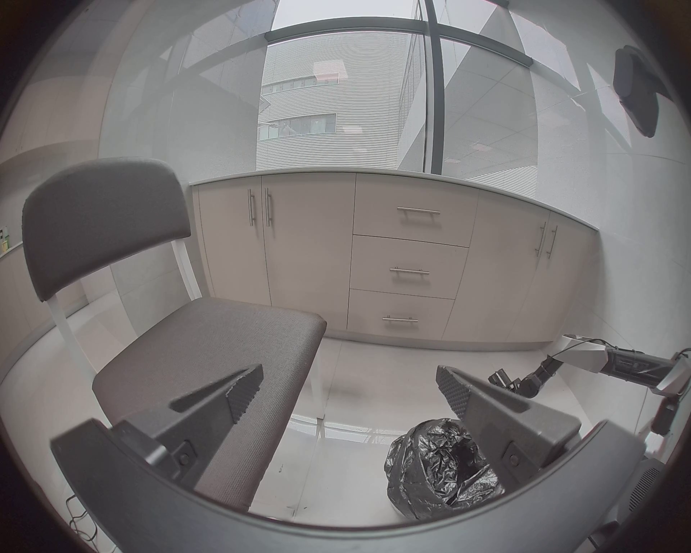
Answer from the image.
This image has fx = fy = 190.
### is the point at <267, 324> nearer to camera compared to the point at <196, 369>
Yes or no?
No.

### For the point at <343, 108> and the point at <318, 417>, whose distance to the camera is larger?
The point at <343, 108>.

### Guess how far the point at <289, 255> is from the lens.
0.74 m.

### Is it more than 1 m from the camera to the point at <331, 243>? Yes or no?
No.

